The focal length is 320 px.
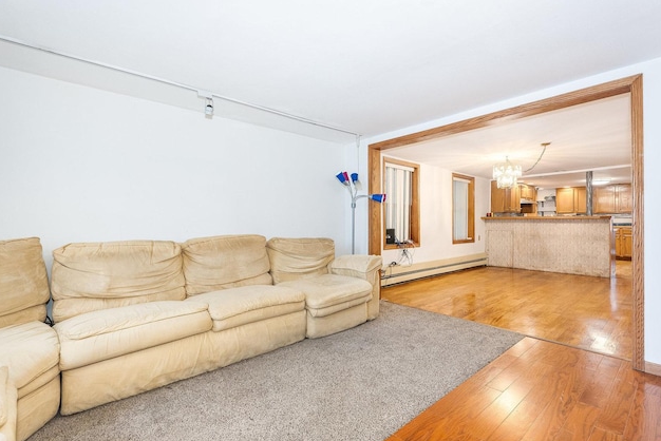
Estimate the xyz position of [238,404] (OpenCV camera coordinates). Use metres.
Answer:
(-0.55, 1.09, 1.87)

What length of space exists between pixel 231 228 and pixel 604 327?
3.94 m

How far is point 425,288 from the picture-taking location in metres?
4.98

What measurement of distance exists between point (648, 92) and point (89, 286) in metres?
4.25

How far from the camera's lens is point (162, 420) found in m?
1.74

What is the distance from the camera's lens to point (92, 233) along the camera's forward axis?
264cm

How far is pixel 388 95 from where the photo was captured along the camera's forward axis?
287cm

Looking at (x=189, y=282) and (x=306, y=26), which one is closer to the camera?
(x=306, y=26)

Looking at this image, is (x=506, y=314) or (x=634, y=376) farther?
(x=506, y=314)

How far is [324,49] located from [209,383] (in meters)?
2.37

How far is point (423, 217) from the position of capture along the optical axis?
229 inches

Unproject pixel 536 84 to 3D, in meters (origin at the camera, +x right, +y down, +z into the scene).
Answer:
(1.74, -1.14, 2.64)

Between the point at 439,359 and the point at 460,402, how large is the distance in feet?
1.93

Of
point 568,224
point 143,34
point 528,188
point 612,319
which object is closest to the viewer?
point 143,34

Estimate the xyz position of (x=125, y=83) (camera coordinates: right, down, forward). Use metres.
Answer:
(-1.68, -1.12, 2.60)

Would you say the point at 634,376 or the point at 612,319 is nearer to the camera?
the point at 634,376

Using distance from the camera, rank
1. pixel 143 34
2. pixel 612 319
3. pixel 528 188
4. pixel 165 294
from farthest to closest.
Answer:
pixel 528 188
pixel 612 319
pixel 165 294
pixel 143 34

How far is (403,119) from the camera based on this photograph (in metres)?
3.57

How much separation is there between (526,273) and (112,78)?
7.14m

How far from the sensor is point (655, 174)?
2192 mm

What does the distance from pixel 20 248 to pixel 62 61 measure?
52.6 inches

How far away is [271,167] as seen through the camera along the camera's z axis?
148 inches

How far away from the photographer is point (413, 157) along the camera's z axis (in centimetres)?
532
